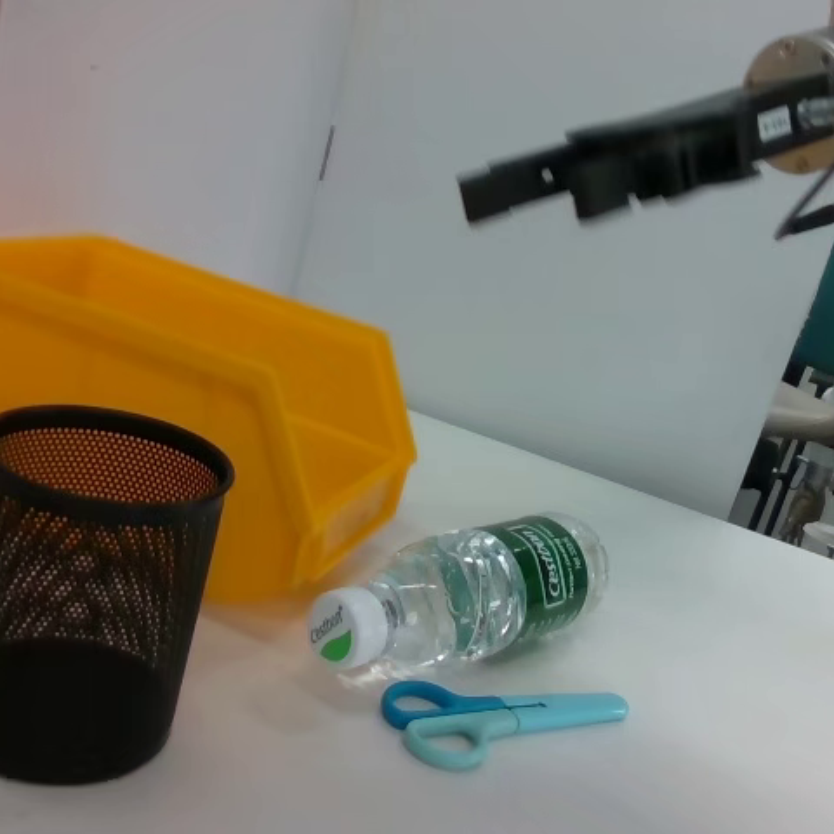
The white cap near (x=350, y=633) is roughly 3.3 centimeters across.
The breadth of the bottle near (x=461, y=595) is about 5.8 centimeters.
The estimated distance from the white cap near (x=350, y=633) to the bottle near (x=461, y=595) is 6.3 centimeters.
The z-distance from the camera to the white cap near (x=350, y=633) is 42.4 centimeters.
